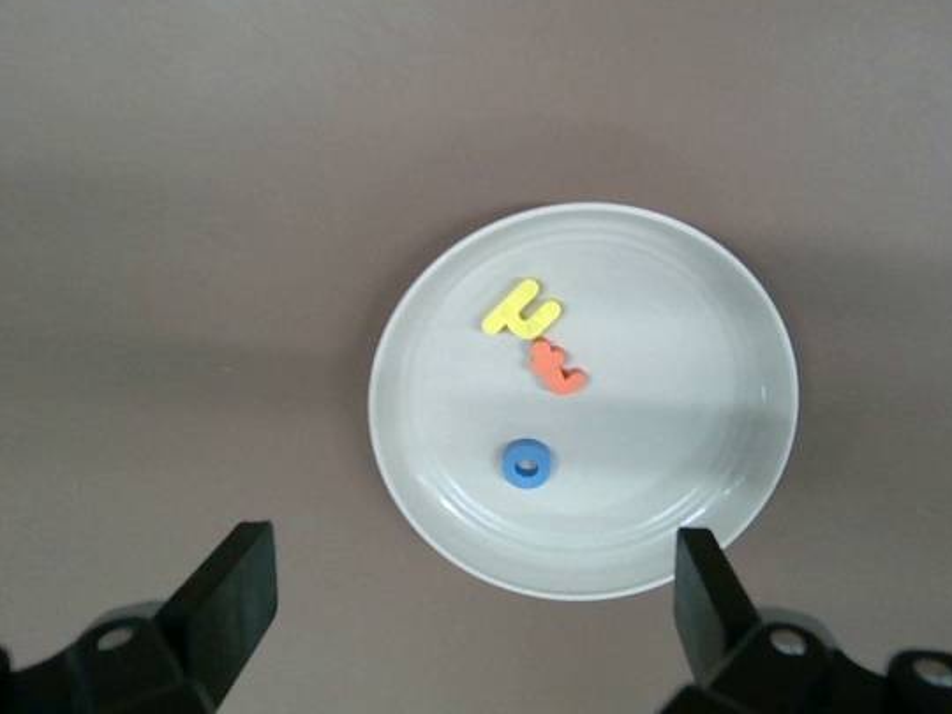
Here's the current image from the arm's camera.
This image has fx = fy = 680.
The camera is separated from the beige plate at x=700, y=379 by 33 cm.
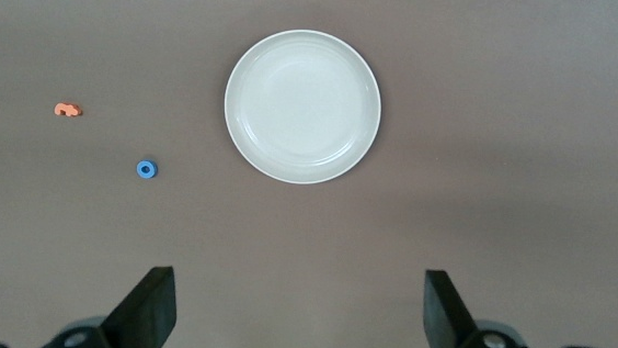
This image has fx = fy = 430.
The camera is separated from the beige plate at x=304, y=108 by 56 cm.
